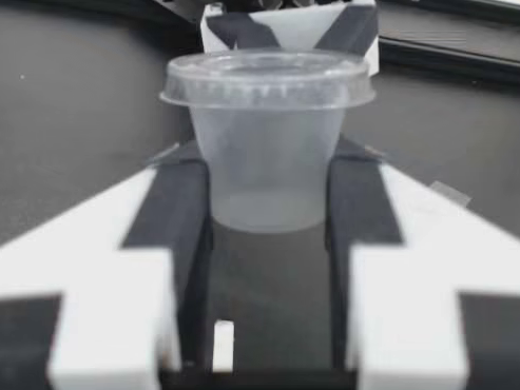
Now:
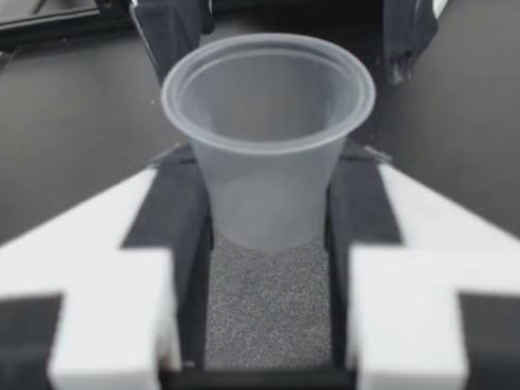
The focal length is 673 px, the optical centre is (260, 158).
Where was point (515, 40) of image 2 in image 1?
[382, 125]
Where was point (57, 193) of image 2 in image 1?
out of view
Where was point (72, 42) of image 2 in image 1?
out of view
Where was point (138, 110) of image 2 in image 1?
[7, 79]
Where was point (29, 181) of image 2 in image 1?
out of view
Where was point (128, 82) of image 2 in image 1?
[1, 49]
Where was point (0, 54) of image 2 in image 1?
out of view
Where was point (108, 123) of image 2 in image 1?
out of view
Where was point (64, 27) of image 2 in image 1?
out of view
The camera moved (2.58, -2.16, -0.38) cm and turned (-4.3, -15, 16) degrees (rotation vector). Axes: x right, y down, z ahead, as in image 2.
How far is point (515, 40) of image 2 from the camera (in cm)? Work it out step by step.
Match in image 1: (382, 125)
Lens distortion: small
Corrected for the turn = (382, 125) rotated by (4.3, 15, -16) degrees = (554, 8)
Disparity in x = 554 − 515 = 39 px
Pixels from centre = 554 − 260 = 294 px
Depth = (focal length × move right − pixels from centre × move ahead) ÷ disparity = (673 × 2.58 − 294 × (-0.38)) ÷ 39 = (1736.34 − (-111.72)) ÷ 39 = 1848.06 ÷ 39 = 47.4 cm
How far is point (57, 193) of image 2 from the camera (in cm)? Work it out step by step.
Match in image 1: out of view, so can't triangulate
Depth ≈ 43.5 cm
